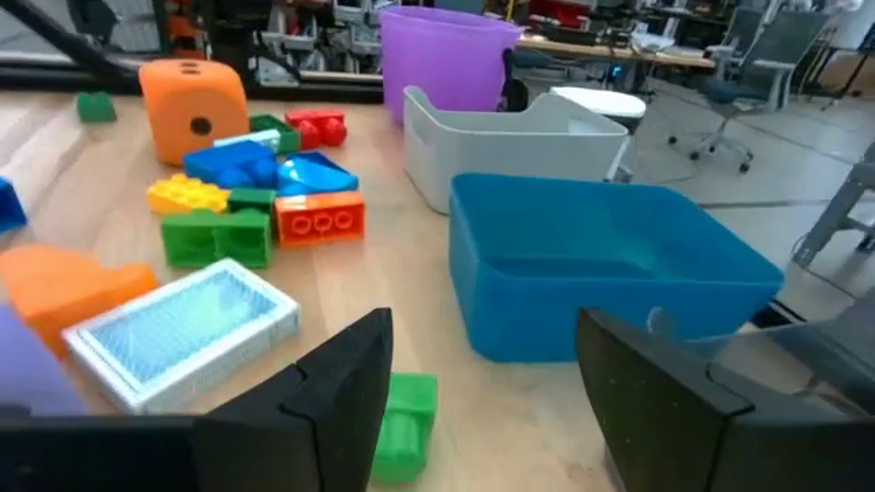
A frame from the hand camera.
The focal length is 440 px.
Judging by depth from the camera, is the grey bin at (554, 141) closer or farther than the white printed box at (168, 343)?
Farther.
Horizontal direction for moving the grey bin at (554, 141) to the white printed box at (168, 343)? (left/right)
Left.
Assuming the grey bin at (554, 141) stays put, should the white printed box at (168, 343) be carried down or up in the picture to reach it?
Up.
